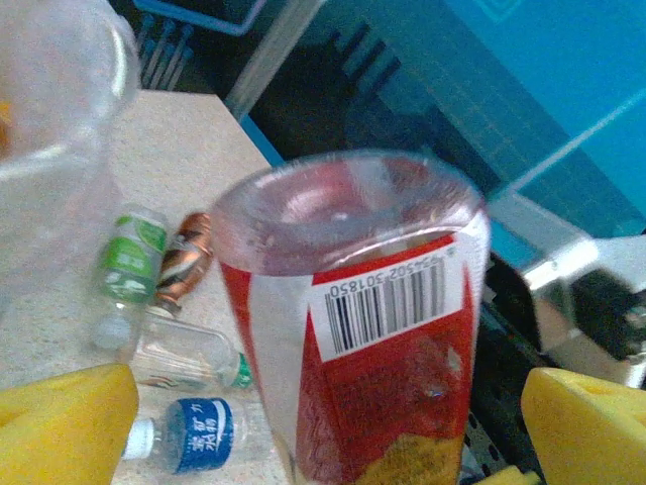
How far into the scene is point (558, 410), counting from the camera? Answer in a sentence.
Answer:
Point (558, 410) is at a depth of 80 mm.
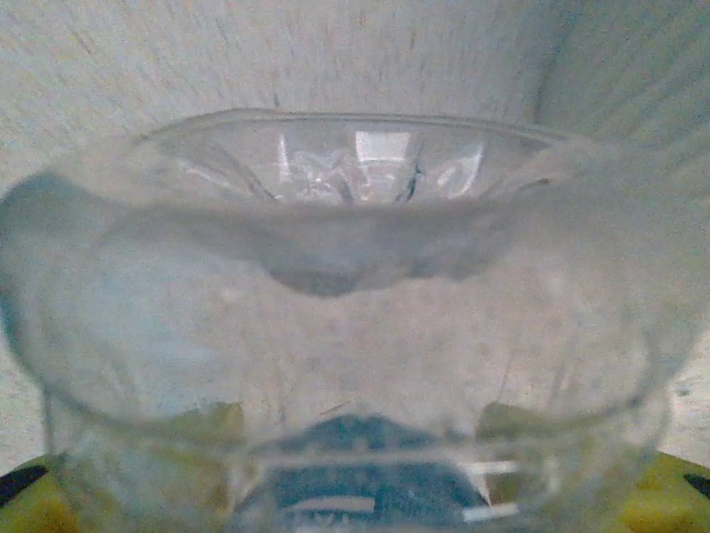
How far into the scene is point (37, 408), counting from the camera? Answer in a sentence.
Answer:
Point (37, 408) is at a depth of 255 mm.
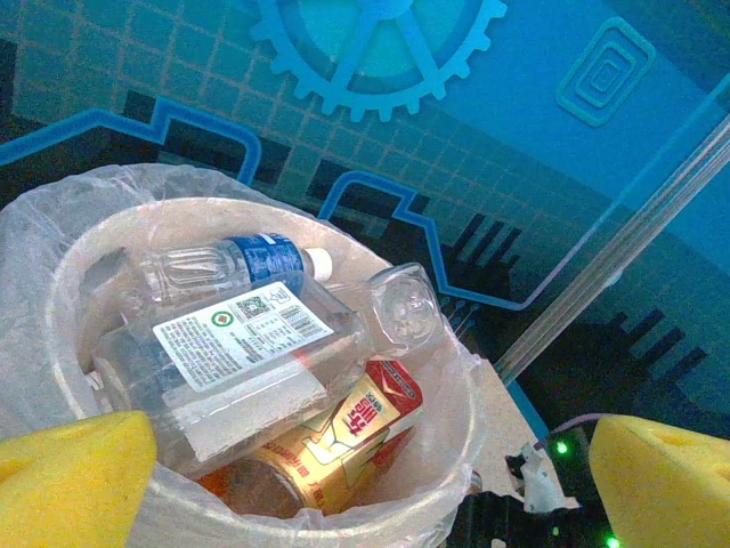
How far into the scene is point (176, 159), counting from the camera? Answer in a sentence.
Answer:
Point (176, 159) is at a depth of 488 mm.
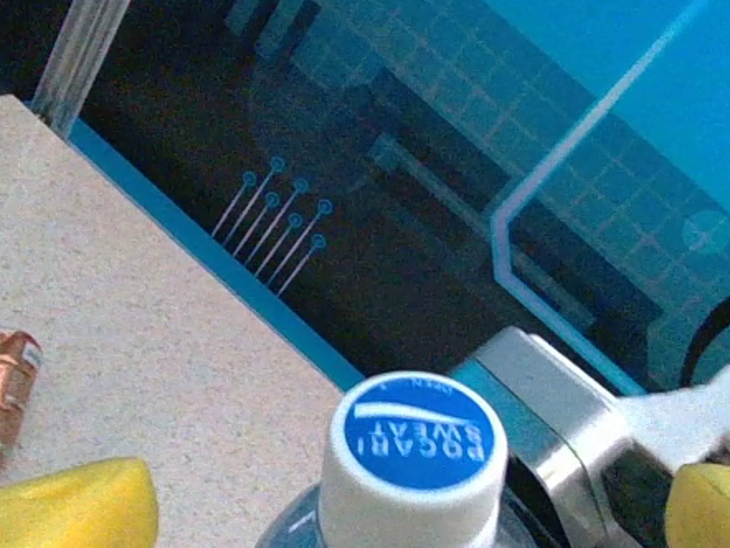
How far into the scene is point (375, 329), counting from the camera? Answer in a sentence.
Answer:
Point (375, 329) is at a depth of 756 mm.
